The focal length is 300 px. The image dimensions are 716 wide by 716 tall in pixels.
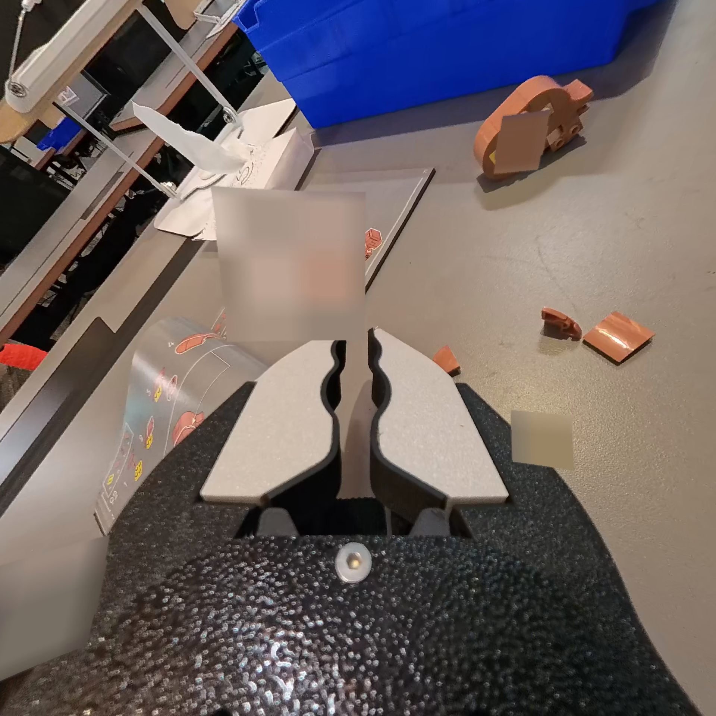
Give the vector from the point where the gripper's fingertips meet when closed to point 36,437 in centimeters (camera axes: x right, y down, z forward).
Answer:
(-35.5, 9.8, 18.9)

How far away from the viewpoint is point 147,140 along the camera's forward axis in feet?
4.222

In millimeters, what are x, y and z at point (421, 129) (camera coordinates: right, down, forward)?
(52, -186, 245)

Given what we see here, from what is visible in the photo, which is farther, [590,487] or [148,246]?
[148,246]

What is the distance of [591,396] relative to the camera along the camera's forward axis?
0.403ft

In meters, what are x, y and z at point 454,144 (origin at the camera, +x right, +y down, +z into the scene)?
(0.071, -0.157, 0.221)

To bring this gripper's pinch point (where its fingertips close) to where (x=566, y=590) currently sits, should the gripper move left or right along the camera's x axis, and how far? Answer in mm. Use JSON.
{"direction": "right", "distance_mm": 35}

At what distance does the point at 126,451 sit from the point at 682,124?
1.289 ft

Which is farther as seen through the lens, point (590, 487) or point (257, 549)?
point (590, 487)

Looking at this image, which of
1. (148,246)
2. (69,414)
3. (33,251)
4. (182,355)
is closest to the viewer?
(182,355)

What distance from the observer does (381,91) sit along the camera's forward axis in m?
0.257

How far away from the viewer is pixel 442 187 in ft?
0.686

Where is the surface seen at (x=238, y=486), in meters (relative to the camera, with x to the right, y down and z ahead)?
(-0.026, 0.027, 0.064)

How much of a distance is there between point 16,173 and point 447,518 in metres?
2.788

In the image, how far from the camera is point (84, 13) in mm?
295

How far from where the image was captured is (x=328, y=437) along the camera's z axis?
7.6 centimetres

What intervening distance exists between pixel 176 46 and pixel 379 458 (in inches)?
21.46

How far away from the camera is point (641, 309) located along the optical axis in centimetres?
12.7

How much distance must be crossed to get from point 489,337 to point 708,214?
0.102 m

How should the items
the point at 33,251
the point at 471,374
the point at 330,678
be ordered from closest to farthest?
the point at 330,678 → the point at 471,374 → the point at 33,251

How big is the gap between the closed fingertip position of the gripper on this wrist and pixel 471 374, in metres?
0.060

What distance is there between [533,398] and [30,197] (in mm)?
2775

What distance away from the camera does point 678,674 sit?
3.40 inches

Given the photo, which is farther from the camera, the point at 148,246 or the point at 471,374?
the point at 148,246

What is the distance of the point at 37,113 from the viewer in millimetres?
312

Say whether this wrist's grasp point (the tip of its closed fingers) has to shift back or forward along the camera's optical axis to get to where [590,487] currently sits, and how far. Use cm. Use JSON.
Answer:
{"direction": "back", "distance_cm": 3.1}

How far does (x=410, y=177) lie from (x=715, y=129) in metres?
0.155
